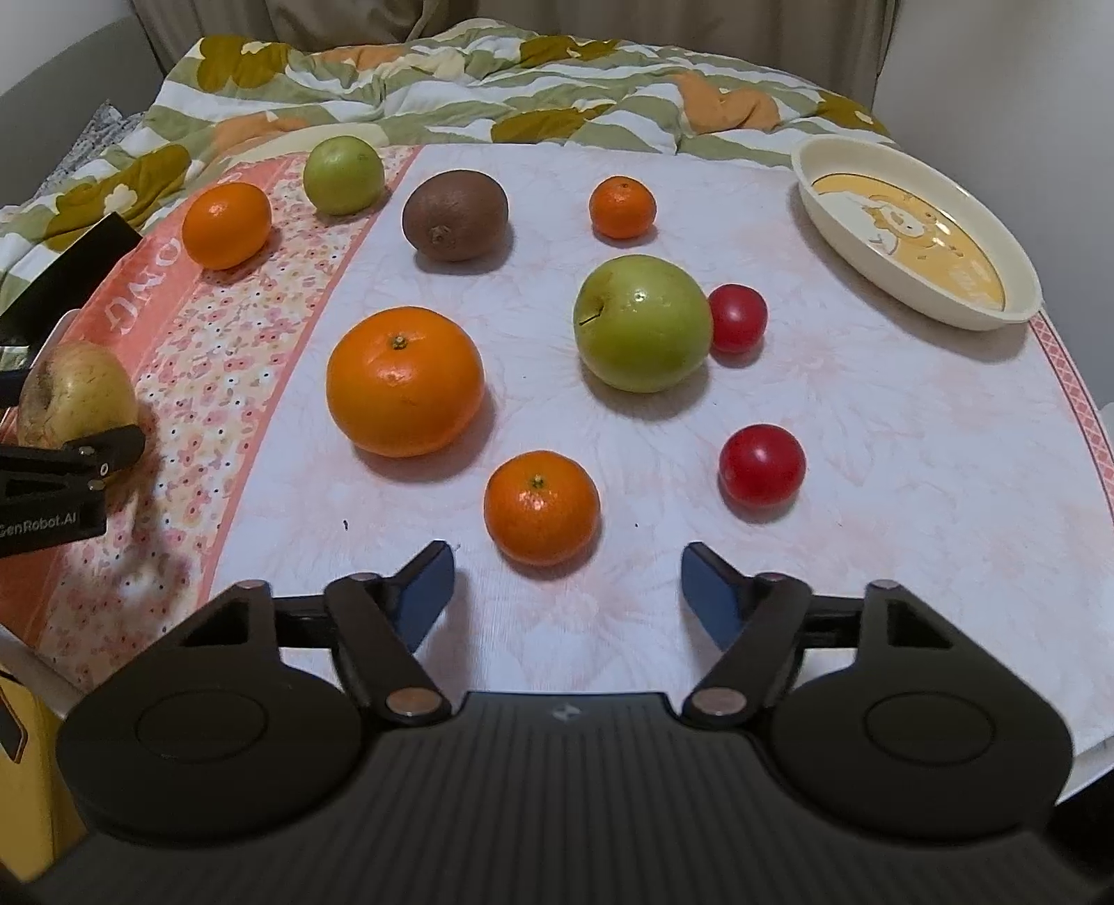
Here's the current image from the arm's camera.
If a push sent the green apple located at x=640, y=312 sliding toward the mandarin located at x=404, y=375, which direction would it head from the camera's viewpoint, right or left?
left
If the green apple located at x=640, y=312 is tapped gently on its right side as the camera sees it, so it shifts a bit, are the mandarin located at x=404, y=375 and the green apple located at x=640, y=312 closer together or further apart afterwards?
closer together
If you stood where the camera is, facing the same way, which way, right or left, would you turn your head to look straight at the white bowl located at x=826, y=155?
right
